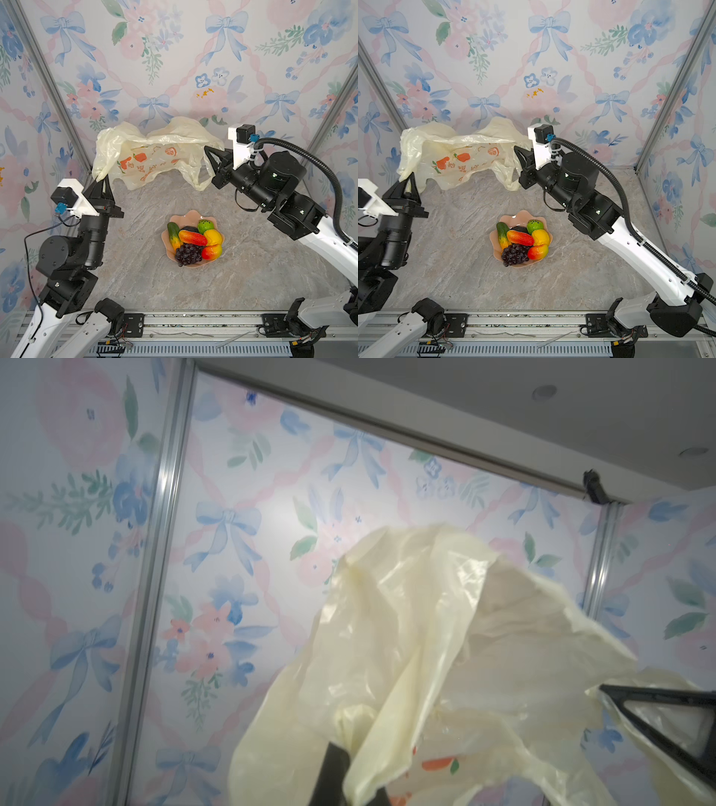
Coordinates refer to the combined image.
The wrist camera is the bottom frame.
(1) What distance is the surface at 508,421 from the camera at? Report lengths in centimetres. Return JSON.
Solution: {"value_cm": 65.2}
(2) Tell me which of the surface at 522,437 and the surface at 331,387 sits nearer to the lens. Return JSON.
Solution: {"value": "surface at 331,387"}
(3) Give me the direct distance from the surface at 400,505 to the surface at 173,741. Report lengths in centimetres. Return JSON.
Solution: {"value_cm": 77.6}
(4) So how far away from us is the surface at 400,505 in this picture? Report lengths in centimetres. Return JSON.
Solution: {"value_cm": 65.6}
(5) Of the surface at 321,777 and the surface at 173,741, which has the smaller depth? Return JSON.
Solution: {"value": "surface at 321,777"}
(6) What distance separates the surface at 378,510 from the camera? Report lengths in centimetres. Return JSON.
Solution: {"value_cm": 64.7}
